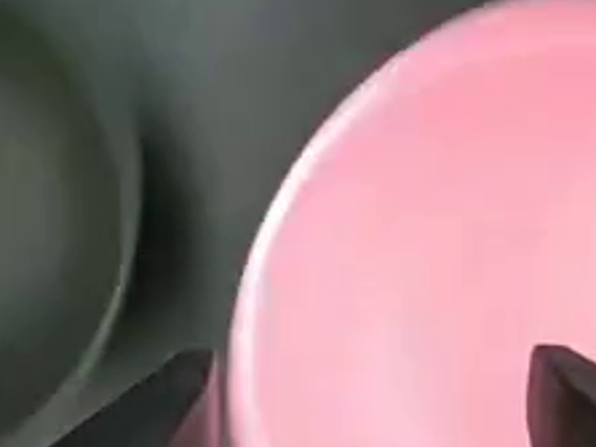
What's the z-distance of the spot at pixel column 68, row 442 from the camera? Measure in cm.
7.7 centimeters
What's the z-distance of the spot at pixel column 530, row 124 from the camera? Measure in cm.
19.0 centimeters
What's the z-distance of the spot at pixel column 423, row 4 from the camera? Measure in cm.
28.4 centimeters
